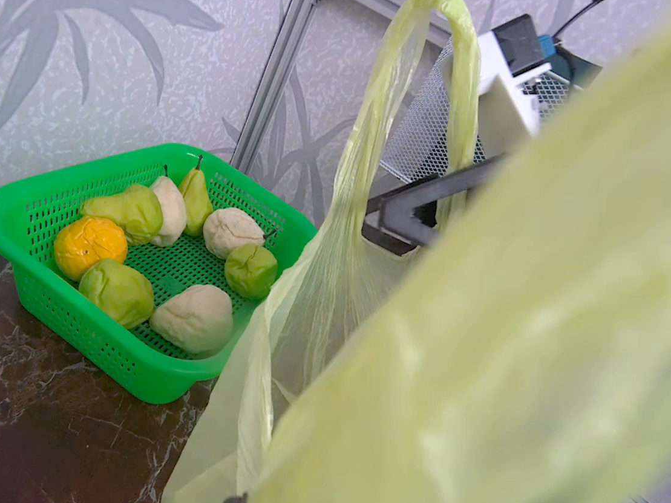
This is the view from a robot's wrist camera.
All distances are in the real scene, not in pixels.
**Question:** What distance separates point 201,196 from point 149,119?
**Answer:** 14.6 cm

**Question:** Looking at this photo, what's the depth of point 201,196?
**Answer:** 56.7 cm

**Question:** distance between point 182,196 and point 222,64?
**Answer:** 25.2 cm

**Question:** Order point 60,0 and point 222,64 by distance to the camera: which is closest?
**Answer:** Point 60,0

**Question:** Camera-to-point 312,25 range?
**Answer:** 73.6 cm

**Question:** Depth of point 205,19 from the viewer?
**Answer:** 58.3 cm

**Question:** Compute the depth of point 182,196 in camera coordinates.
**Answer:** 53.2 cm

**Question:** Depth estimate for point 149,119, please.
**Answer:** 58.8 cm

